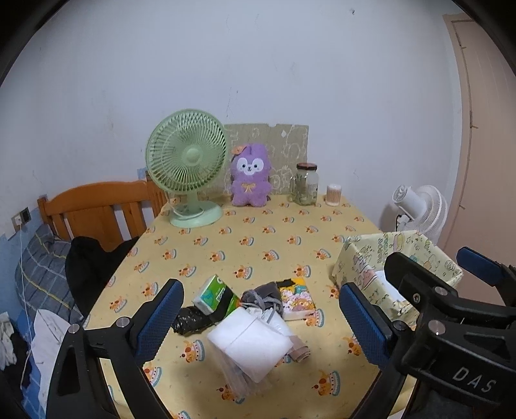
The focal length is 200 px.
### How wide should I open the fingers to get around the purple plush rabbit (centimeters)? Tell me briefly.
Around 12 cm across.

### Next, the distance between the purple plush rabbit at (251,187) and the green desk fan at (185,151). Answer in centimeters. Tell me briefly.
Best guess: 28 cm.

